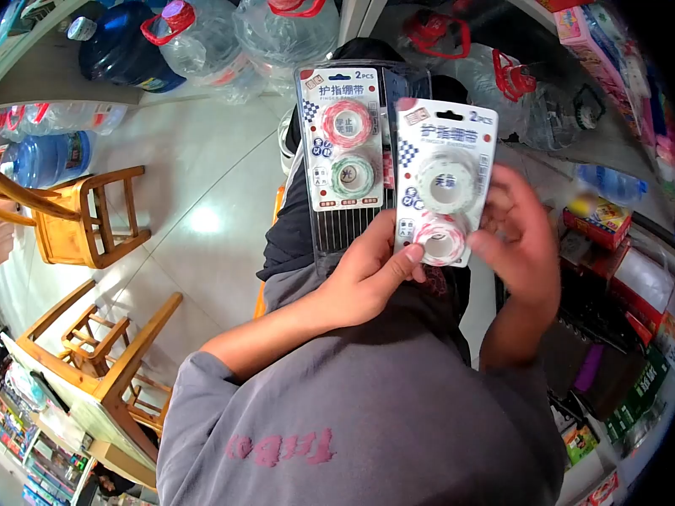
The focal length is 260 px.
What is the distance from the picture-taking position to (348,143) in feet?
0.817

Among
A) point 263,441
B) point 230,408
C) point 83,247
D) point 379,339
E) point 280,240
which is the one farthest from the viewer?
point 83,247

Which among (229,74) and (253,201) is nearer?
(229,74)

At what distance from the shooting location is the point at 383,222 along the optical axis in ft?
0.798

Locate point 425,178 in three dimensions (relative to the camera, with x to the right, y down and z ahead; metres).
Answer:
(0.071, -0.059, 0.194)

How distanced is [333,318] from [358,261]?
63mm

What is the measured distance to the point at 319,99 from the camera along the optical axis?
0.805 ft

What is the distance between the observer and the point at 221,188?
2.838 feet

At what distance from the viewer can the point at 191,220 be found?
89.2 centimetres

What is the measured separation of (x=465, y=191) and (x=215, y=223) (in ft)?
2.978

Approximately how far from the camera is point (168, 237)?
90.9cm

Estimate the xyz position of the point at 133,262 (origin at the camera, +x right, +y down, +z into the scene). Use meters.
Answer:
(-0.935, 0.037, 0.922)

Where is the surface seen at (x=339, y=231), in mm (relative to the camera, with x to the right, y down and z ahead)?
(3, -31, 378)

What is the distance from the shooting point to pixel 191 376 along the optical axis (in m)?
0.256

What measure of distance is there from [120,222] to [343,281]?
43.65 inches

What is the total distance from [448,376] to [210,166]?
95.7 centimetres

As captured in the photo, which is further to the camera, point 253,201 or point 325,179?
point 253,201

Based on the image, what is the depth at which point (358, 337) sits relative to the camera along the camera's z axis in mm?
293

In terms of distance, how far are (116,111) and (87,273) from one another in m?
0.923

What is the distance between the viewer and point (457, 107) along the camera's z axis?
0.559 feet

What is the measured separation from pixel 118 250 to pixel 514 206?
0.998 m

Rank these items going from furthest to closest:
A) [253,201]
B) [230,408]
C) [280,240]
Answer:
[253,201] → [280,240] → [230,408]

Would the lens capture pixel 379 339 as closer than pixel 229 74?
Yes
